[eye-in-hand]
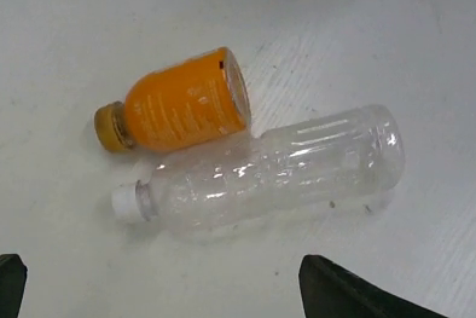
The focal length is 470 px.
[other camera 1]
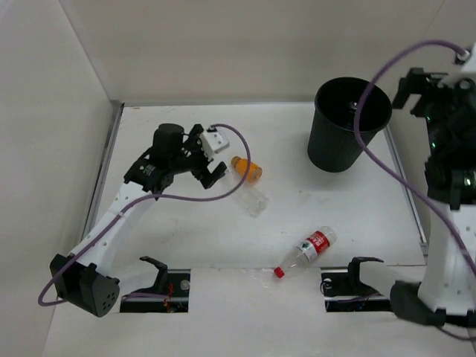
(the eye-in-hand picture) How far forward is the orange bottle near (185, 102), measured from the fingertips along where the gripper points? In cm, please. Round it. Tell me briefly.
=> Around 20 centimetres forward.
